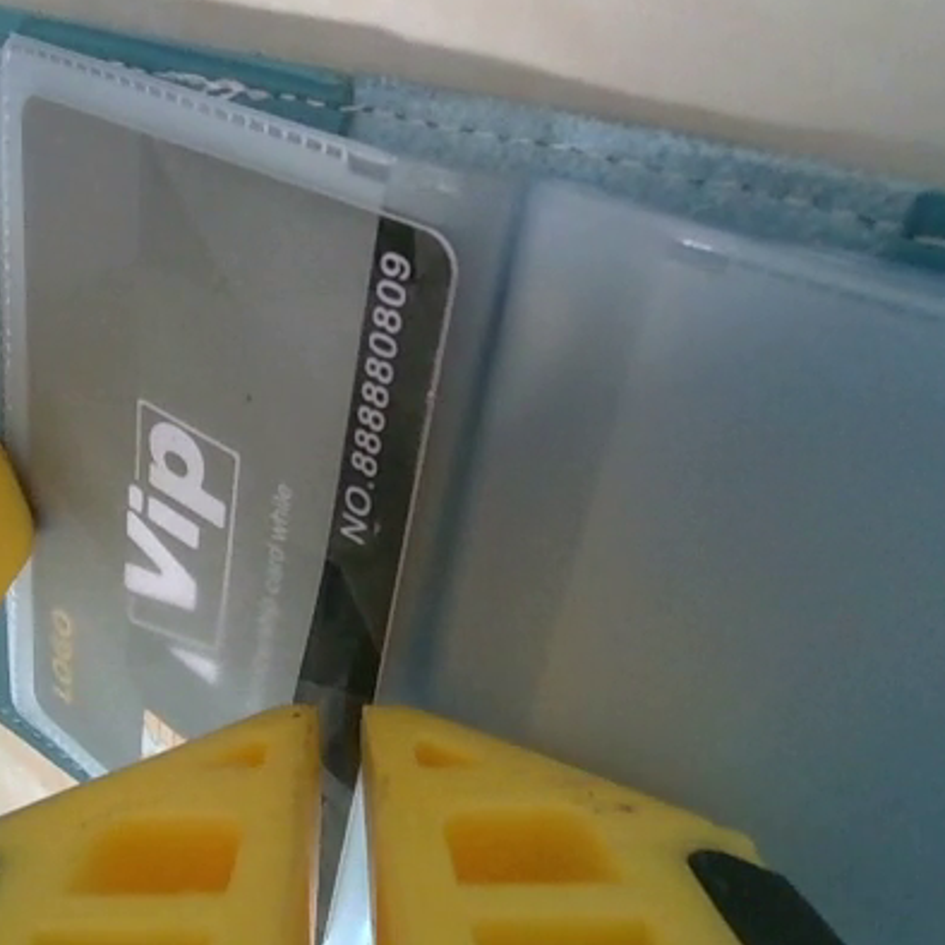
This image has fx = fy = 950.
> In this wrist-cam shot, is the card holder located at (751, 545) on the left or the right side of the fingers?
Right
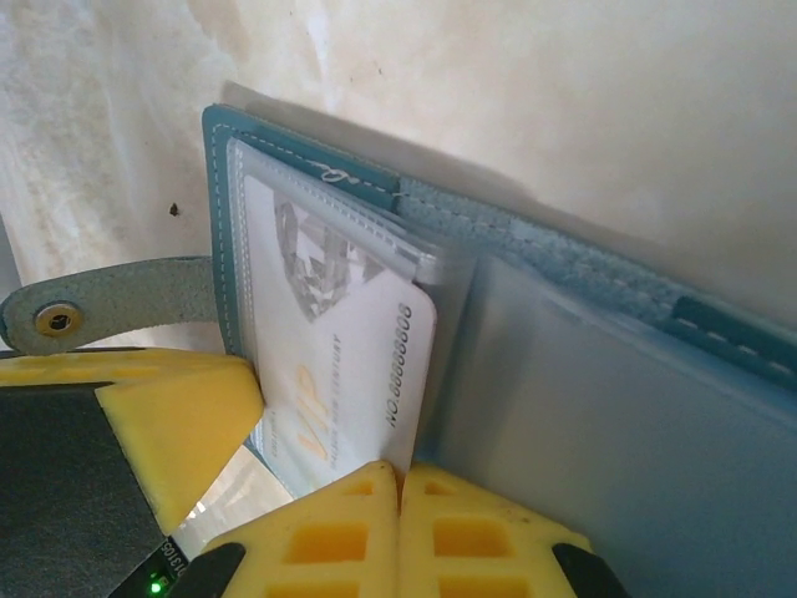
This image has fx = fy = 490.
> In this wrist-cam shot, is the white VIP card located at (344, 329) on the left or the right side of the fingers?
Left
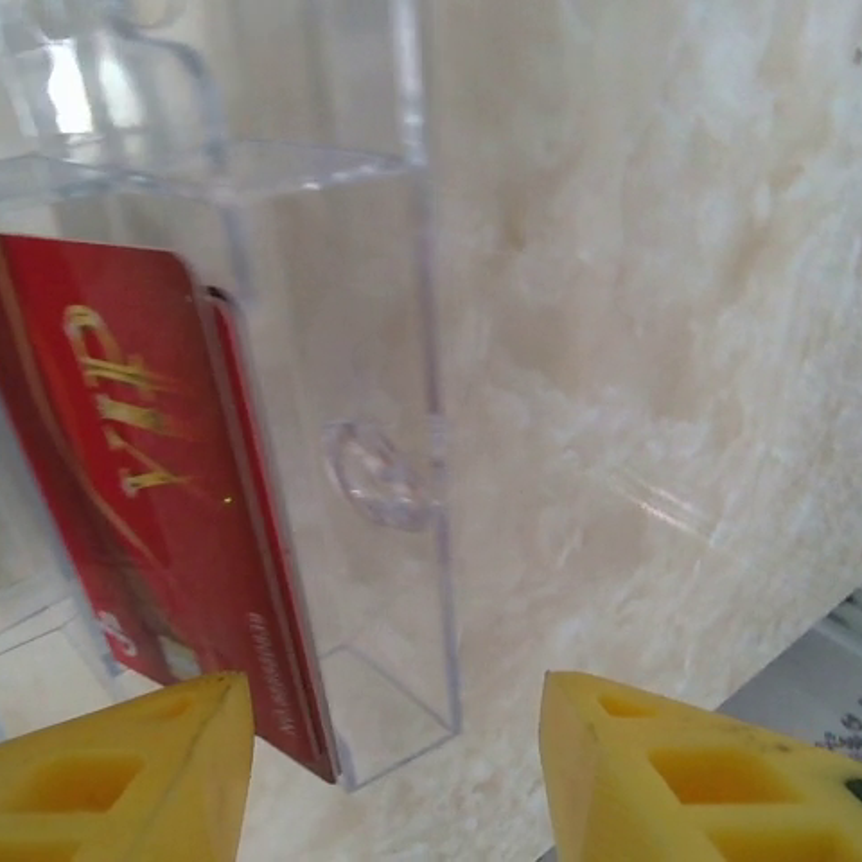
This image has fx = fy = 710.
> In this wrist-cam shot, is the red card located at (112, 358) on the left or the right side of the fingers?
Left
